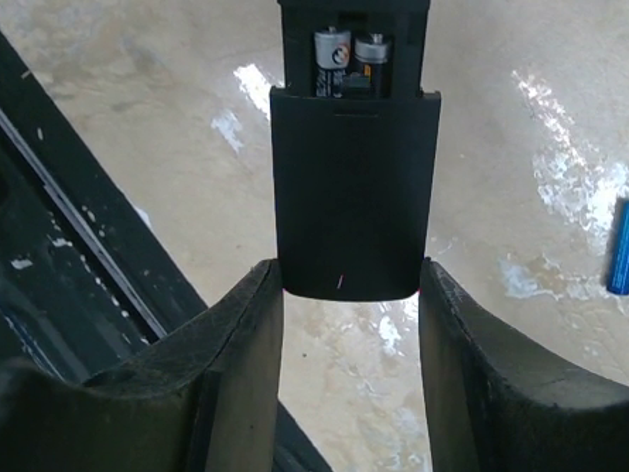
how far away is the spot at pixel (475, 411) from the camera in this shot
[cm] Approximately 7.1 cm.
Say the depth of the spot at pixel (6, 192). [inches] Estimated at 12.5 in.
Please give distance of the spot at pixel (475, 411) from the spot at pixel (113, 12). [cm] Best guess: 28.1 cm.
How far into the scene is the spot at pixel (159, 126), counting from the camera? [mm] Maybe 291 mm.
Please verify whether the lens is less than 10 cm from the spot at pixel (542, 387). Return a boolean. true
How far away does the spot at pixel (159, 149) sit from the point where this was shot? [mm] About 293 mm from the camera.
